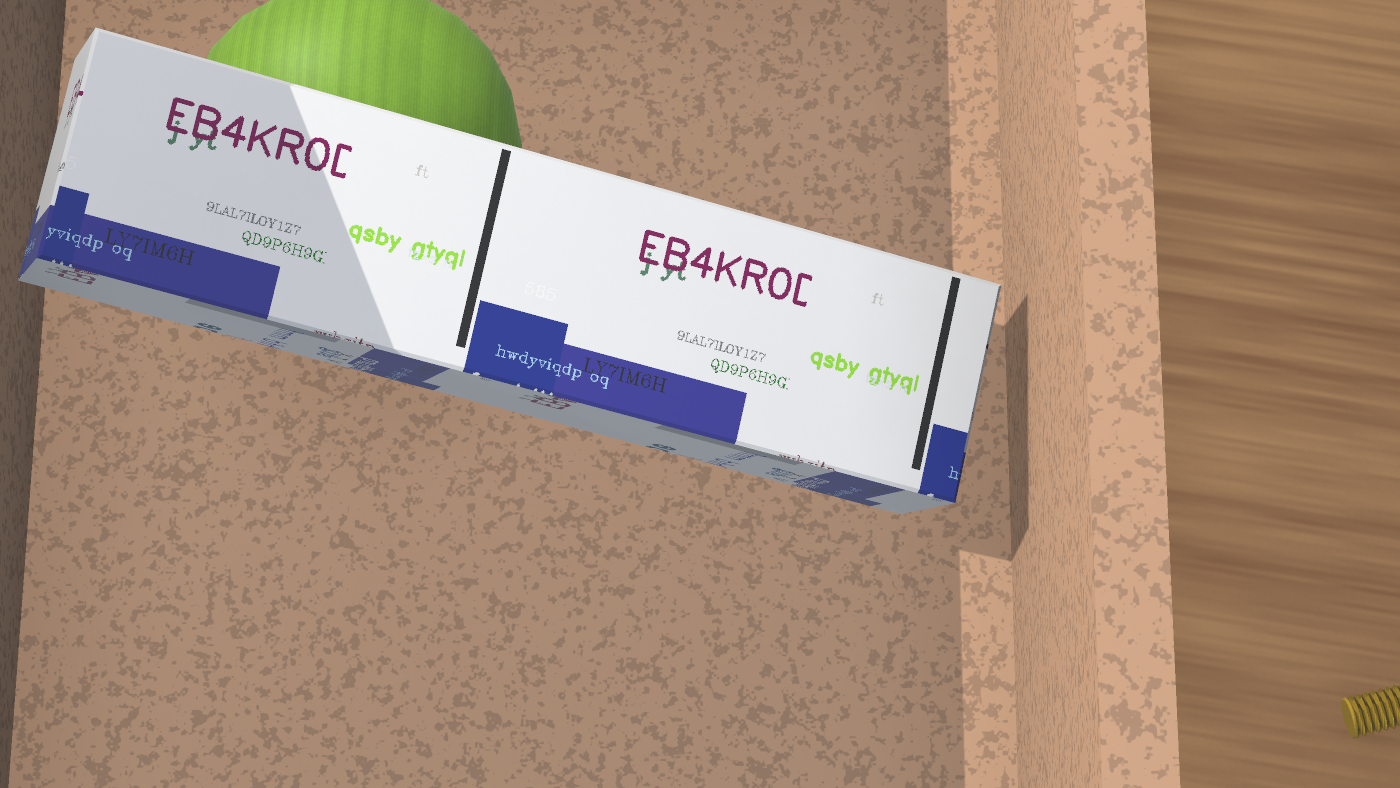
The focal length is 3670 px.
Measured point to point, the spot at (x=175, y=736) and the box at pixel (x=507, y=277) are 15.8 cm apart.
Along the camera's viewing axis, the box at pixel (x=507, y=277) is 76.8 cm out.
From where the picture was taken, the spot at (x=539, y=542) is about 87.0 cm away.
